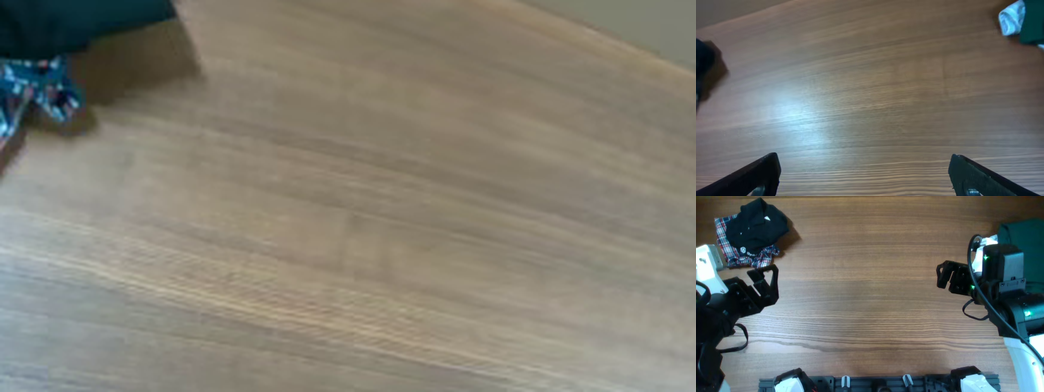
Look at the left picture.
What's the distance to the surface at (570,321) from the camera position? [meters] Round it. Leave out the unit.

0.62

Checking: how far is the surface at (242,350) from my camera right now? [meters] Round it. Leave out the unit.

0.53

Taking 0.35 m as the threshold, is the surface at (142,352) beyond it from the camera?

Yes

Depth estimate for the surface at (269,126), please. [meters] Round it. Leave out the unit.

0.61

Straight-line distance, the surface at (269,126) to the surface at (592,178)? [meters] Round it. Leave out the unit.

0.29

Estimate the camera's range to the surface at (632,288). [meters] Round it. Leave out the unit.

0.65

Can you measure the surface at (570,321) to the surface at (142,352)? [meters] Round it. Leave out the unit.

0.33

